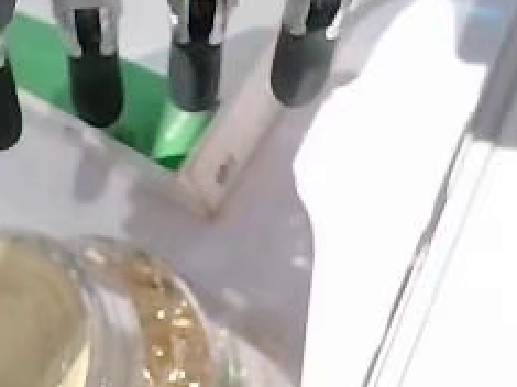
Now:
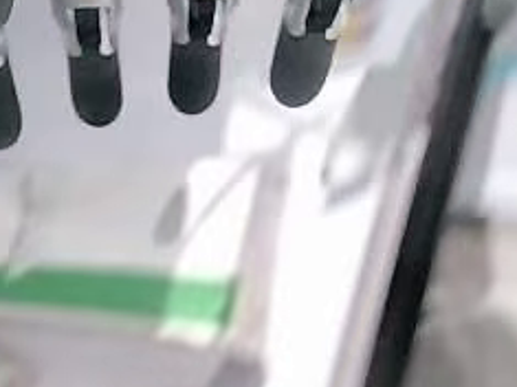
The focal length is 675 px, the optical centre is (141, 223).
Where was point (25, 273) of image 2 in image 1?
out of view
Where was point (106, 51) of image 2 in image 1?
on the gripper
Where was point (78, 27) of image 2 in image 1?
on the gripper
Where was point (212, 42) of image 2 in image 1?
on the gripper
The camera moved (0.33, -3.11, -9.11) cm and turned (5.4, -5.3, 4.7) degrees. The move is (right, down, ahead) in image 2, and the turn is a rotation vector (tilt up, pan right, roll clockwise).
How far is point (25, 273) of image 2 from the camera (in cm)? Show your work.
Same point in image 1: out of view, so can't triangulate
Depth: about 35.5 cm
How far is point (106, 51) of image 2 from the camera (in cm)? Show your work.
Same point in image 1: it moves with the camera, so can't triangulate
Depth: about 15.6 cm
